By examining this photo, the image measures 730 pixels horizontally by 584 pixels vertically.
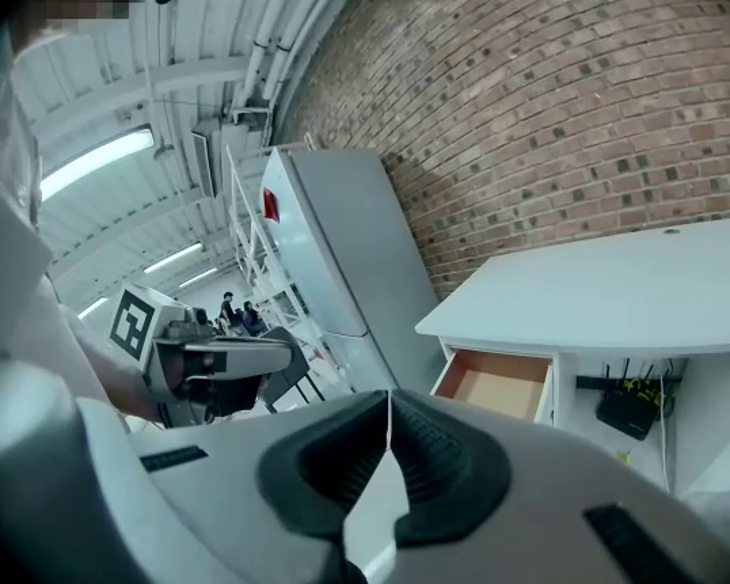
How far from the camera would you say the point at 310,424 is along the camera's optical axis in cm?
6.6

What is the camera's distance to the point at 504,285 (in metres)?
0.552

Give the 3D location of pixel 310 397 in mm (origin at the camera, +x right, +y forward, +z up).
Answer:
(-542, 1835, -1006)

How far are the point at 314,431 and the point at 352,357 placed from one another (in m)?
1.061

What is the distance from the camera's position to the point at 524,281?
20.02 inches

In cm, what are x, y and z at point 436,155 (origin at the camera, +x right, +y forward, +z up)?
(33.3, 84.5, 66.8)

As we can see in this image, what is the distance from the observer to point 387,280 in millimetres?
973

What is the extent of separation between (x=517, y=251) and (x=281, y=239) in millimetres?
1176

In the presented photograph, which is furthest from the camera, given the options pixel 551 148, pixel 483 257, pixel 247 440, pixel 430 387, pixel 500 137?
pixel 430 387

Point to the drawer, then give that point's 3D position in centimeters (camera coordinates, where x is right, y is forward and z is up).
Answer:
[500,383], at (40.2, 50.9, -28.1)

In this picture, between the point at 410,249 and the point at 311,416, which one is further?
the point at 410,249

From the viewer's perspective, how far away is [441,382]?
1.806 feet

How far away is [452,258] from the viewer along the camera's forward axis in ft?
3.444

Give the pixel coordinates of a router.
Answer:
(627, 412)

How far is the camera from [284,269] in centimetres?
125.6

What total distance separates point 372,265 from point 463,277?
20.52 inches

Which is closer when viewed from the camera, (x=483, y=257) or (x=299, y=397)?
(x=483, y=257)

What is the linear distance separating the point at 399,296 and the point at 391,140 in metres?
0.880

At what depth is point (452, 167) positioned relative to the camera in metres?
0.816
